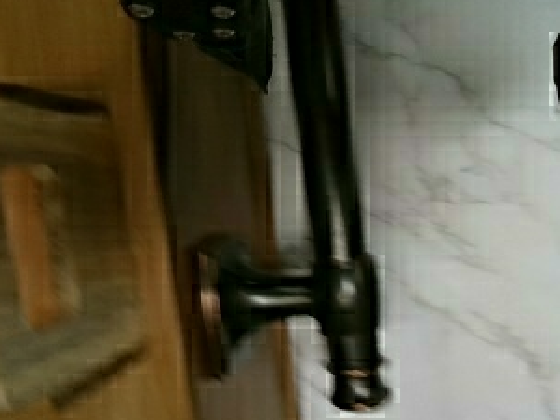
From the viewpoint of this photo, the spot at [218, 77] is 0.249 m away.
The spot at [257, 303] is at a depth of 0.212 m.
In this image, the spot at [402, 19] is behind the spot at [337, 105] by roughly 0.069 m.
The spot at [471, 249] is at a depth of 0.278 m.
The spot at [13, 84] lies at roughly 0.191 m from the camera.
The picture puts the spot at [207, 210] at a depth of 0.222 m.
